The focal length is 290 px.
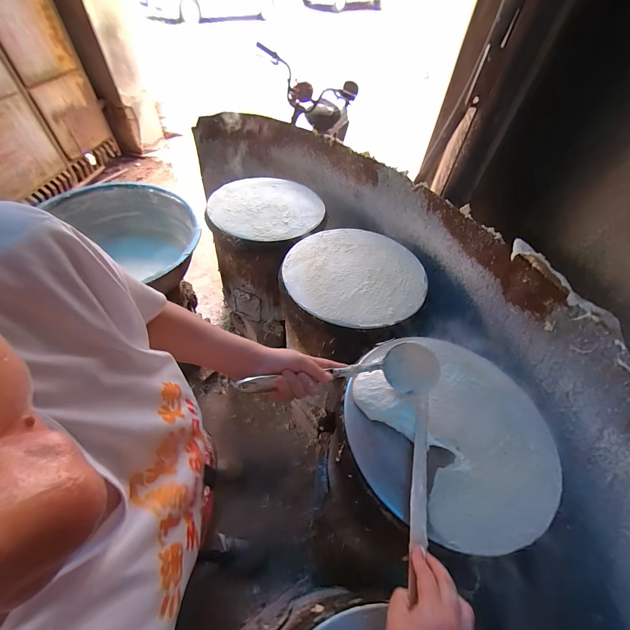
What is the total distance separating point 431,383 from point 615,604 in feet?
1.680

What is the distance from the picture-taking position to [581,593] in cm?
55.8

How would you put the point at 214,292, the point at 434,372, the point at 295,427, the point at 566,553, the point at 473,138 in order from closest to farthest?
the point at 434,372 → the point at 566,553 → the point at 473,138 → the point at 295,427 → the point at 214,292

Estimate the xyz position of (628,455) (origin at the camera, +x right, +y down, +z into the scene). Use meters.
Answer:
(0.543, 0.243, 0.504)

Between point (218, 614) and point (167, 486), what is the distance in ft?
3.545

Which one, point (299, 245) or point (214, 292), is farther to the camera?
point (214, 292)

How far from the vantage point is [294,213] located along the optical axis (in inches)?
36.72

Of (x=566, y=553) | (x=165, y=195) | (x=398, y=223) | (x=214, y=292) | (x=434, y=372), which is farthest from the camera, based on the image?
(x=214, y=292)

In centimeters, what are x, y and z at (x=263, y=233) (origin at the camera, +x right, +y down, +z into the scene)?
(-15.3, -24.3, 86.5)

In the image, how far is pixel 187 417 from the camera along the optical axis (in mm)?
323

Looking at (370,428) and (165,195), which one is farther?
(165,195)

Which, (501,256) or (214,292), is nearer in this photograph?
(501,256)

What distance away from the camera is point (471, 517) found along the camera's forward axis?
43.2cm

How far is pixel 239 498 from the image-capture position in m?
1.159

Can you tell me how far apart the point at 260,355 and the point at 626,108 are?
1766 mm

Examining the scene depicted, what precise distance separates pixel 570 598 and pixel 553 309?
567mm

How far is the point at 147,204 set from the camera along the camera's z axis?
4.116 feet

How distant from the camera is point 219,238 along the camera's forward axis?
3.010 ft

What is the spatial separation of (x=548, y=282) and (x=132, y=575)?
30.61 inches

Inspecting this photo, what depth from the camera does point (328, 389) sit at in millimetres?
909

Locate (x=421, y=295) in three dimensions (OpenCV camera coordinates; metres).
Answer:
(0.264, -0.050, 0.723)

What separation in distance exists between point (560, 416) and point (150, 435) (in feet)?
2.512

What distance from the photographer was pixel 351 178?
1.048 meters
